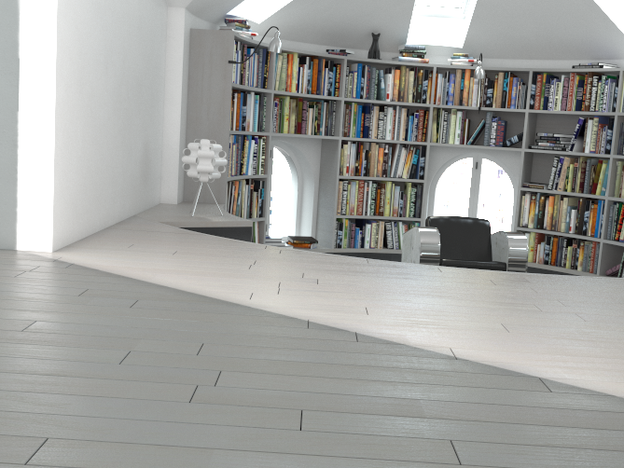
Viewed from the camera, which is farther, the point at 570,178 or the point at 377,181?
the point at 377,181

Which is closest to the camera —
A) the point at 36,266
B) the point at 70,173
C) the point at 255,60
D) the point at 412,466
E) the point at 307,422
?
the point at 412,466

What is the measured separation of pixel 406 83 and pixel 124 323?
617cm

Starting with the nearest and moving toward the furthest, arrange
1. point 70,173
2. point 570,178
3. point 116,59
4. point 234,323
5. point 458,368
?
point 458,368 < point 234,323 < point 70,173 < point 116,59 < point 570,178

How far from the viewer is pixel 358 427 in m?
1.79

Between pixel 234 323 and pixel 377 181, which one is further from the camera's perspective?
pixel 377 181

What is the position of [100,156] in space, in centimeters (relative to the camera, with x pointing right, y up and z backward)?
(-116, 43, -455)

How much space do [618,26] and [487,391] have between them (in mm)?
6176

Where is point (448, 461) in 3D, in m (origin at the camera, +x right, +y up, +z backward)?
(0.27, -0.45, -1.63)

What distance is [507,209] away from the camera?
3316 centimetres

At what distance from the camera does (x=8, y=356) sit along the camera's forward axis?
2143 millimetres

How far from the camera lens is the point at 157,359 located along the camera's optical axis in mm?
2204

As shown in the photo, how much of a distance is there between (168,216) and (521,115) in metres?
4.35

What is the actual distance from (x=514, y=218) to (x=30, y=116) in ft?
19.7

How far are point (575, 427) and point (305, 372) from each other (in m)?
0.69

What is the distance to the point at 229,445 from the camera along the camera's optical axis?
164cm

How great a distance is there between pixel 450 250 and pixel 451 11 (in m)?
2.99

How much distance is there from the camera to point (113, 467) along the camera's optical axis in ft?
4.93

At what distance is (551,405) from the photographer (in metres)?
2.03

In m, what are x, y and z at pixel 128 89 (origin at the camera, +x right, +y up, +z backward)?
(-1.13, 0.89, -5.11)

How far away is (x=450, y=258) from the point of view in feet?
21.4

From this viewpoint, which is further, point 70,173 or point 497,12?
point 497,12

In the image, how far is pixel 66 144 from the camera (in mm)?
3935
